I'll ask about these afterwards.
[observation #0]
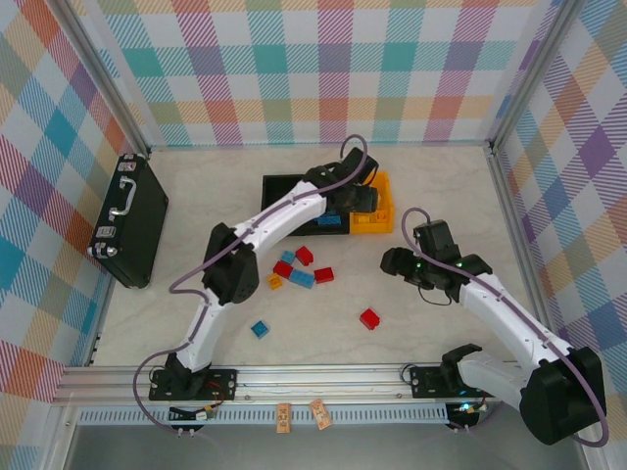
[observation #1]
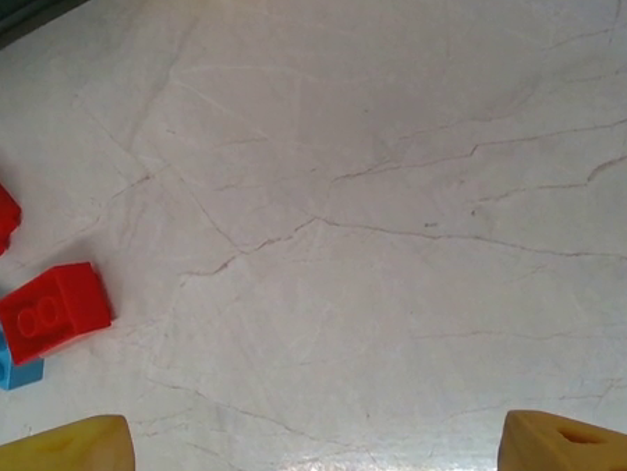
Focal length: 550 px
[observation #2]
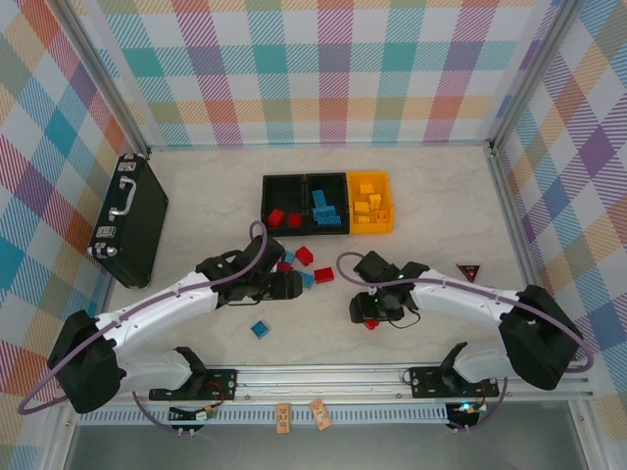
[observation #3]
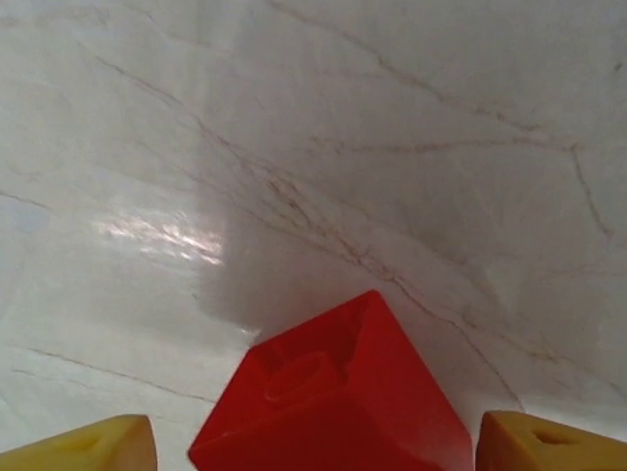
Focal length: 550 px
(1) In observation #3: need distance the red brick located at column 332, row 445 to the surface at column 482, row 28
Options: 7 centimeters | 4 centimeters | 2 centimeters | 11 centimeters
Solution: 7 centimeters
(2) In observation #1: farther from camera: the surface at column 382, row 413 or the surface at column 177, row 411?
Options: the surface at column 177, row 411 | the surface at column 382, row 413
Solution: the surface at column 177, row 411
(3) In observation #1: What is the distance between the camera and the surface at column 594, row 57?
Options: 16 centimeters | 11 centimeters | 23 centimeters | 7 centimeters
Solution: 16 centimeters
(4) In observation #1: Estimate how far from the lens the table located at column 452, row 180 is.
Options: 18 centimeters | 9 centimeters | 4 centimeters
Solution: 18 centimeters
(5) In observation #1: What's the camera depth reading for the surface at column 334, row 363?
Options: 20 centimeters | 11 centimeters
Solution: 20 centimeters
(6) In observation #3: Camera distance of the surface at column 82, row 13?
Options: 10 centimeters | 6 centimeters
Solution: 10 centimeters
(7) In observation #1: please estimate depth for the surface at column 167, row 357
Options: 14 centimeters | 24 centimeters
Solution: 24 centimeters
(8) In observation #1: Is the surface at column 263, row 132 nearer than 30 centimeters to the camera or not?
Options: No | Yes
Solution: Yes
